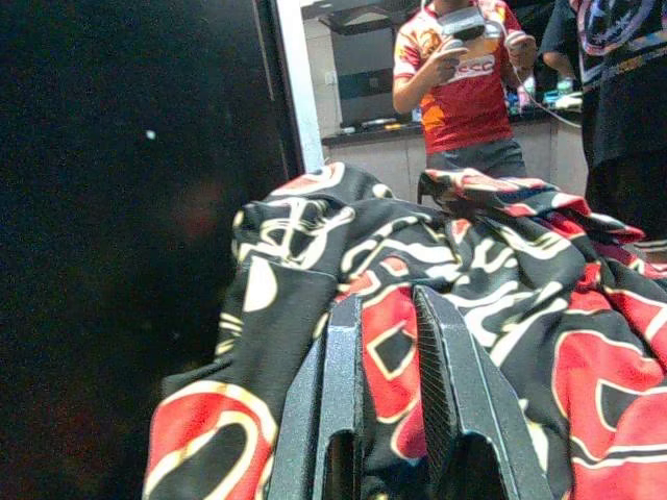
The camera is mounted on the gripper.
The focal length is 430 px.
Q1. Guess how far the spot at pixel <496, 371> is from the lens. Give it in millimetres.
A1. That's 77 millimetres.

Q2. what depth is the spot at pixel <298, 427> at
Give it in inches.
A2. Somewhere near 2.8 inches.

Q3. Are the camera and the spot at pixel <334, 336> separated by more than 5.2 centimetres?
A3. Yes.

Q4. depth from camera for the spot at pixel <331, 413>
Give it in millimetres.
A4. Looks like 73 millimetres.

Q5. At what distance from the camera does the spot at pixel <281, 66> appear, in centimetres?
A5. Maybe 97.4 centimetres.

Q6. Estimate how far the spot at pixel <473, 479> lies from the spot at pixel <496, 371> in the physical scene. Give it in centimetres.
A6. About 1.9 centimetres, straight-line.

